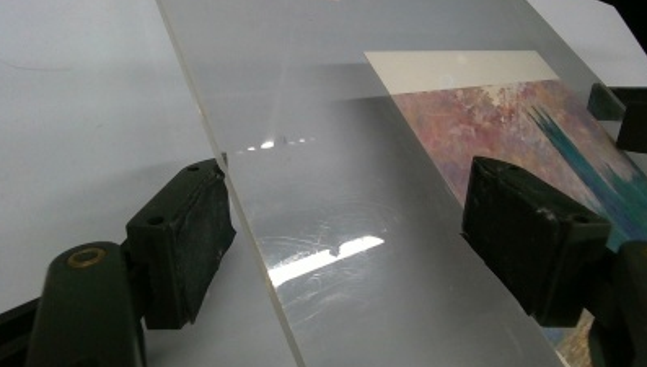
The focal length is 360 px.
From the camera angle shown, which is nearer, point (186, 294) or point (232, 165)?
point (186, 294)

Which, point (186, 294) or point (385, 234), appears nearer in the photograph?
point (186, 294)

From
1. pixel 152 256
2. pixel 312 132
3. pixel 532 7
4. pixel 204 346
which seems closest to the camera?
pixel 152 256

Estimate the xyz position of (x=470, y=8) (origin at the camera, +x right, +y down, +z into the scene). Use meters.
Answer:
(0.101, -0.120, 0.241)

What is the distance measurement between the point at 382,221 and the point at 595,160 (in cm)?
10.8

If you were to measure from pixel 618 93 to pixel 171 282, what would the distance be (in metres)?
0.265

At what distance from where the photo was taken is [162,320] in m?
0.067

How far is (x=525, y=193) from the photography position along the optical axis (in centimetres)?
7.7

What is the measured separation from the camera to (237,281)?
0.109 m

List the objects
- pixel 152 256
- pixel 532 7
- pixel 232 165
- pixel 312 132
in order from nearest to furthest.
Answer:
pixel 152 256 < pixel 232 165 < pixel 312 132 < pixel 532 7

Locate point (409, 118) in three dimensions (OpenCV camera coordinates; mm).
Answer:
(31, -23, 126)

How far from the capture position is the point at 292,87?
5.74 inches

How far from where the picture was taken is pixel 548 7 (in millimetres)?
307

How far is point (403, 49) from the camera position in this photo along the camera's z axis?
0.189 m

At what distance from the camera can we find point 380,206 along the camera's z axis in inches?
5.68

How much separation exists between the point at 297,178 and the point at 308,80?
0.047 metres

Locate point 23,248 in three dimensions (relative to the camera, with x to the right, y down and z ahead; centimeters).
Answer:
(-7.5, 1.6, 8.8)

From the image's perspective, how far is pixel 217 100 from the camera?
0.420 ft

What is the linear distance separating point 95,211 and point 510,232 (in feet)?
0.353

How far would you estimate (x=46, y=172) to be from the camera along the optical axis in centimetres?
9.6

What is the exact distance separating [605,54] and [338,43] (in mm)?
313

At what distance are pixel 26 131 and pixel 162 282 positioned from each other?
0.228 feet
